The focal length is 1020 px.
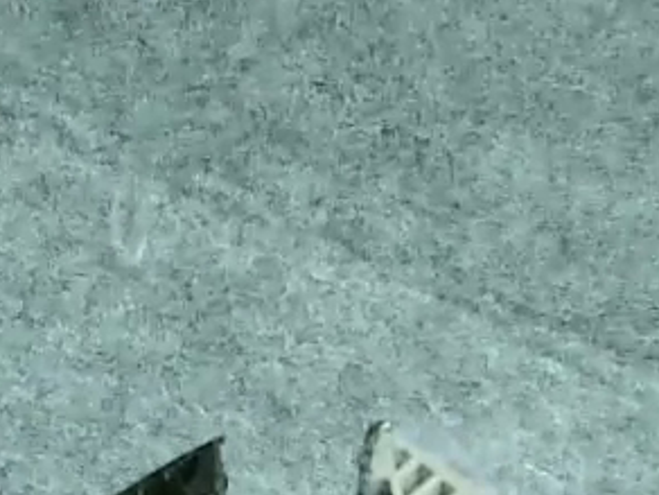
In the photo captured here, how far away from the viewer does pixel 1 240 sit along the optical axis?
0.209 metres

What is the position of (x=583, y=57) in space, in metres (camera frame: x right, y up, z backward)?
(0.048, 0.036, -0.201)

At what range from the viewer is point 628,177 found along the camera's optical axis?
0.665 ft

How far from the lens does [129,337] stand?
0.687ft

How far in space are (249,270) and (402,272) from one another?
1.23 inches

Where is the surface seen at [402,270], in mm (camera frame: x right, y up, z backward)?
(15, -5, -206)

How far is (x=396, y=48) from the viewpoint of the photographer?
0.203 meters

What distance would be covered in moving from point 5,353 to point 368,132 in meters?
0.089

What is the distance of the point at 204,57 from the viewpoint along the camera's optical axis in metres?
0.204

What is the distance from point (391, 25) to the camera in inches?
7.97

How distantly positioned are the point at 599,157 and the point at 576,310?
0.030 metres

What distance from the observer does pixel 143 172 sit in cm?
20.7

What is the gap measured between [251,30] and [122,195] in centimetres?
4.2

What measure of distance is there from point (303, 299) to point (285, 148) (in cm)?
3.1

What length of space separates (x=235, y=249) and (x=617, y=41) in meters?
0.084

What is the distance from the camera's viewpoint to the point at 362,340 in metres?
0.207

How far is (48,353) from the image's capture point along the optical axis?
21.1 centimetres

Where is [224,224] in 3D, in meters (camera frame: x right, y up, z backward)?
(-0.021, 0.005, -0.207)
